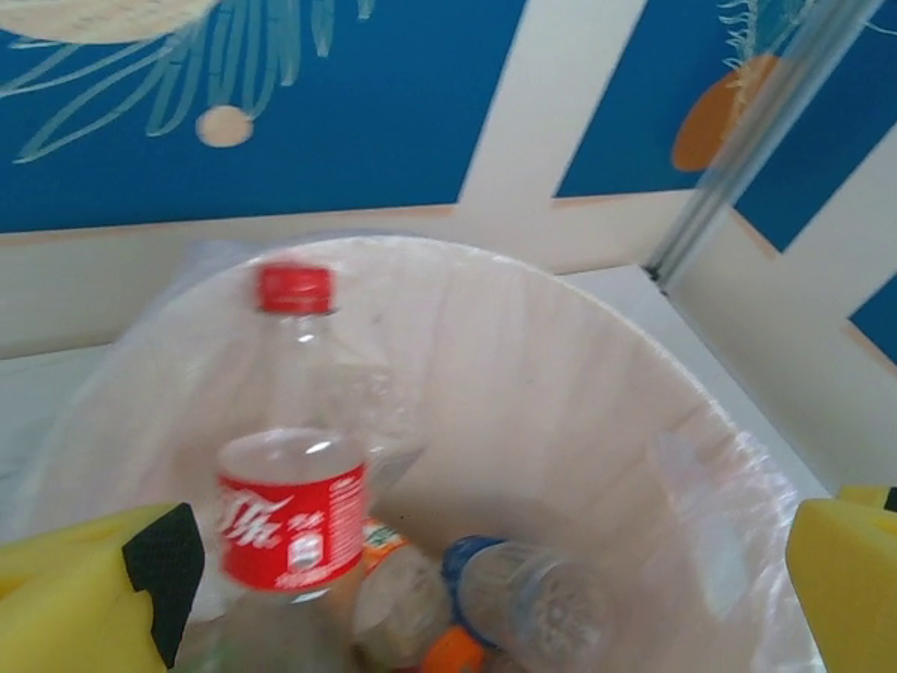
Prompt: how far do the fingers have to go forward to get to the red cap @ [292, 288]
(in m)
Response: 0.149

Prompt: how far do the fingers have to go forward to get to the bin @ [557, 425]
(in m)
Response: 0.211

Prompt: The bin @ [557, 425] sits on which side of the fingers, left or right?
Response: right

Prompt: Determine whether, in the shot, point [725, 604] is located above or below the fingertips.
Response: below

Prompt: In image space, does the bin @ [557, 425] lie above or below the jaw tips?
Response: above

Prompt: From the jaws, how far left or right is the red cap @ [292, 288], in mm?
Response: left 79

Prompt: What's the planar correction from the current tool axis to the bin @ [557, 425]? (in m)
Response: right 0.040 and down 0.136

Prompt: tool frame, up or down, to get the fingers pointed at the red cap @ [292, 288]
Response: down

